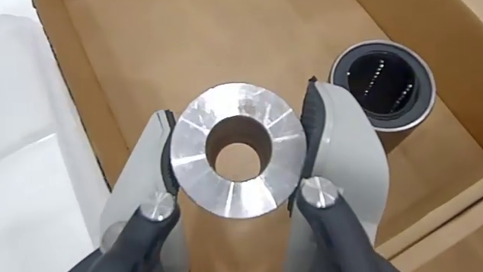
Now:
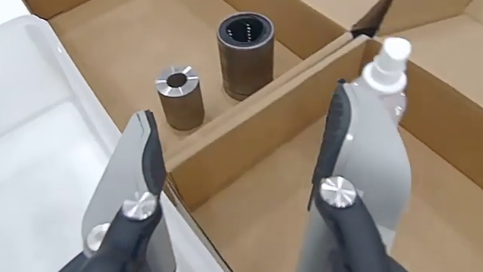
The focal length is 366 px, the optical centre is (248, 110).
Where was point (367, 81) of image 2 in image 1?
out of view
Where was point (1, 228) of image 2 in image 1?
out of view
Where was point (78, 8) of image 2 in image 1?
out of view
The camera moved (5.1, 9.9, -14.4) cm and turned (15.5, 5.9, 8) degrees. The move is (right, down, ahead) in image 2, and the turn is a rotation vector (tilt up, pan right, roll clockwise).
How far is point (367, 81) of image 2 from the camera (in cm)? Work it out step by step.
In image 1: out of view, so can't triangulate
Depth by eye ~ 22.3 cm
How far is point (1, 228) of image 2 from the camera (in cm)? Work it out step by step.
In image 1: out of view, so can't triangulate
Depth by eye ~ 29.8 cm
